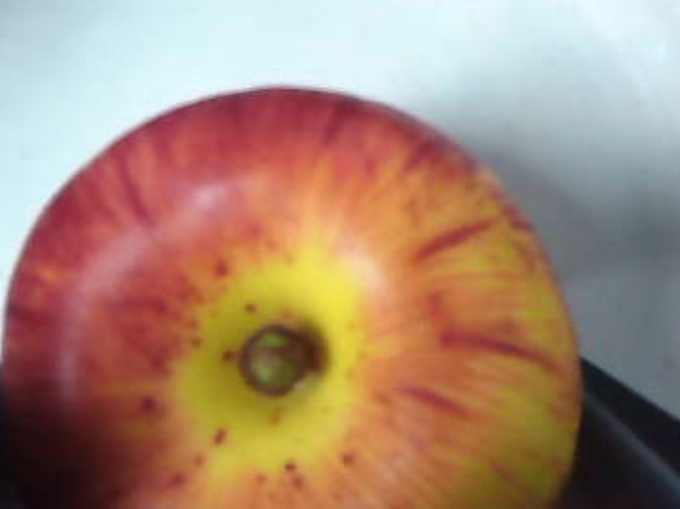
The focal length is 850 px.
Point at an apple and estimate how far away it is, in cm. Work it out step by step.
Pixel: (291, 346)
Opposite edges: (0, 368), (578, 363)
Apparent size = √((578 - 0)² + (368 - 363)²) = 578 px
Actual size ≈ 6.3 cm
Depth = focal length × actual size / apparent size = 850 × 6.3 / 578 = 9.3 cm
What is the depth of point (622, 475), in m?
0.101
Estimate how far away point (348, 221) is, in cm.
8.8
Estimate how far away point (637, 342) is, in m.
0.145
